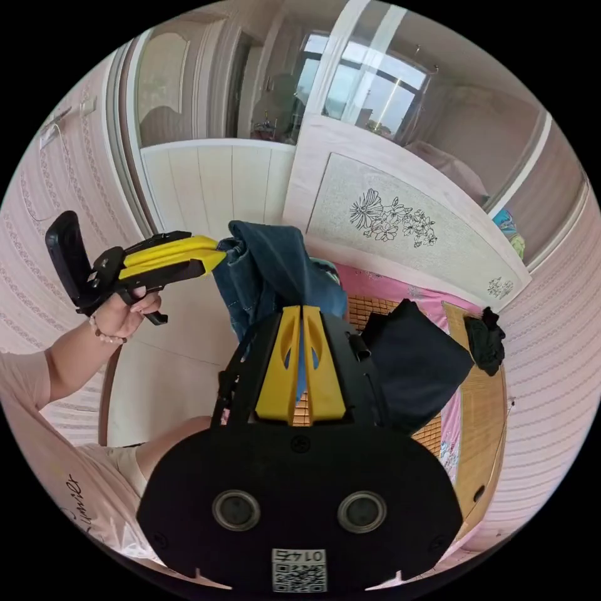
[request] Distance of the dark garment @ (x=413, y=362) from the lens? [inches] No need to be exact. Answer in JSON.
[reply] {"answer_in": 16}
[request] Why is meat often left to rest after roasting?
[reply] Resting helps the meat hold on to its juices when it is sliced.
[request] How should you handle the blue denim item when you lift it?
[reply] Grip a fold firmly and lift slowly.
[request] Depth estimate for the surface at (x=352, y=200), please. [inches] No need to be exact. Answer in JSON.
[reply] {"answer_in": 22}
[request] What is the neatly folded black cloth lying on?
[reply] The bed.
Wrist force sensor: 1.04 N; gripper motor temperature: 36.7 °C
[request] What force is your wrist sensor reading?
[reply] The wrist force sensor reads 1.04 N.
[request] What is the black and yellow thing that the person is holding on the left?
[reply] It is a hand-held gripper with yellow fingers.
